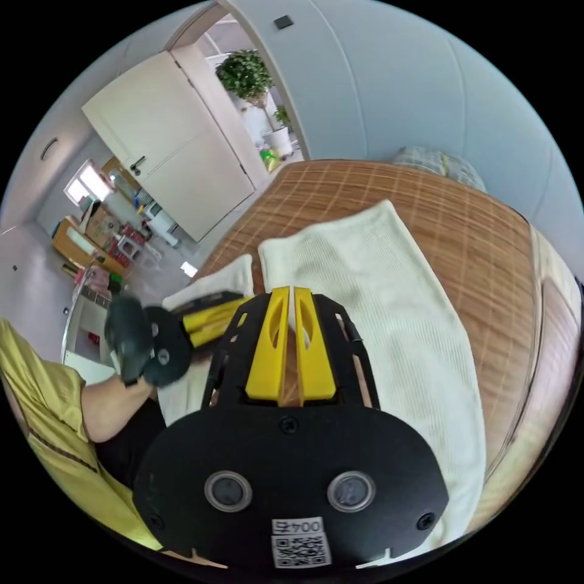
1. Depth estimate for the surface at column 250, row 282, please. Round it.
26 centimeters
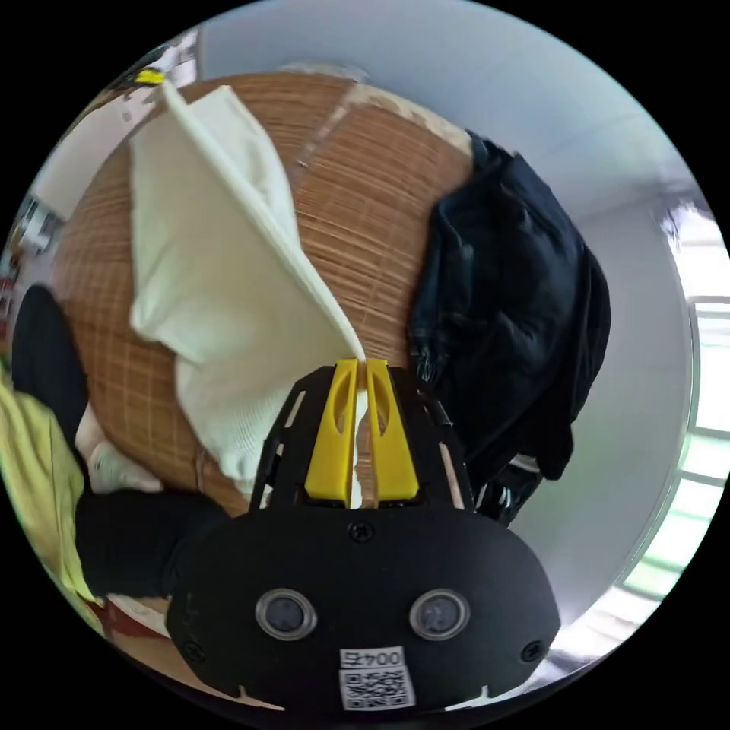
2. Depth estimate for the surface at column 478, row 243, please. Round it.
29 centimeters
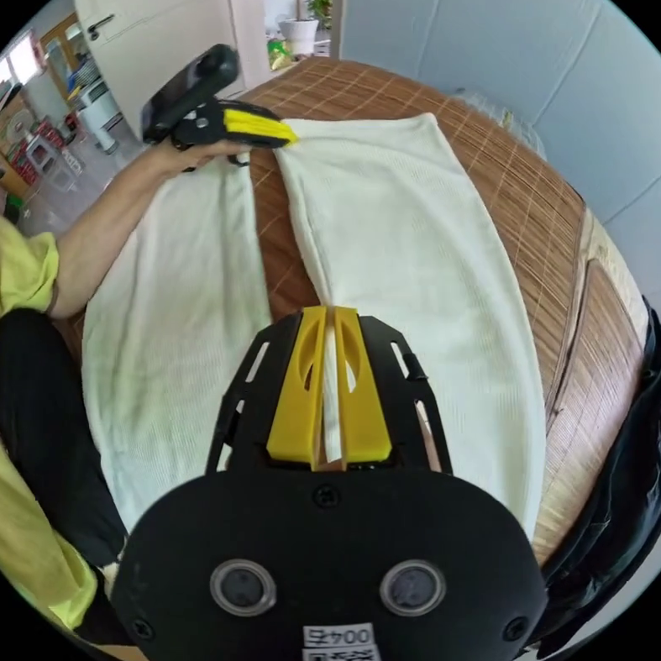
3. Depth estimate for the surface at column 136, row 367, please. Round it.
20 centimeters
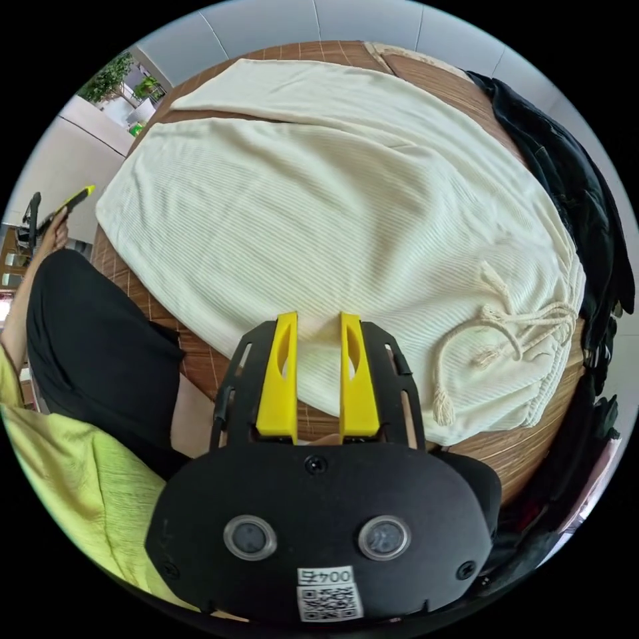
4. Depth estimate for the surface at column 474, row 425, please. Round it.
13 centimeters
